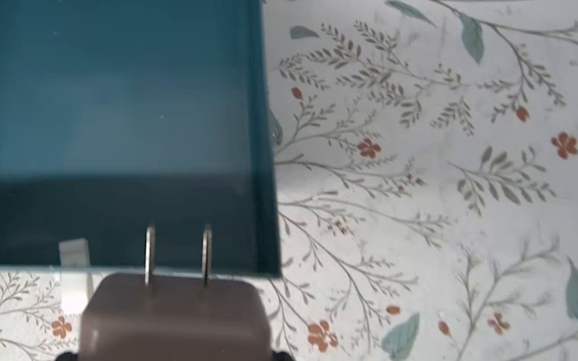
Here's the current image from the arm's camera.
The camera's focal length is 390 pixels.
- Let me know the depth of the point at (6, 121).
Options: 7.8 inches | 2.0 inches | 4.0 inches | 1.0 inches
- 7.8 inches
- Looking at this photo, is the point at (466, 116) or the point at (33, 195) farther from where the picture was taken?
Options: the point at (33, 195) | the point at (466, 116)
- the point at (466, 116)
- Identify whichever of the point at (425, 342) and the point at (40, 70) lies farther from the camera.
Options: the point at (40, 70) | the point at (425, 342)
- the point at (425, 342)
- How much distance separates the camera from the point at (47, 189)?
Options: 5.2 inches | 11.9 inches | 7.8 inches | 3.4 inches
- 7.8 inches
